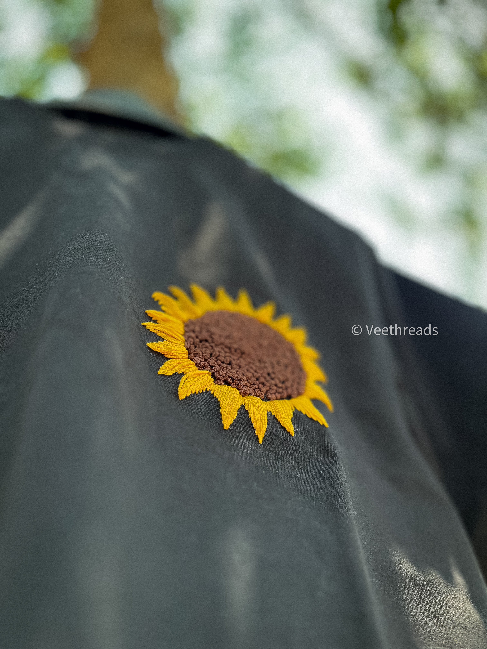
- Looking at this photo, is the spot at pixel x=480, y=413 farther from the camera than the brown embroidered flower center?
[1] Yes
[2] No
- 1
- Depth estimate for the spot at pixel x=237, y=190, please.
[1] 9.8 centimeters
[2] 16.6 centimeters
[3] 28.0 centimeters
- 3
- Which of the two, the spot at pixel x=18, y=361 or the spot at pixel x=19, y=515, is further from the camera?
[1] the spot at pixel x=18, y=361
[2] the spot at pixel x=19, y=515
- 1
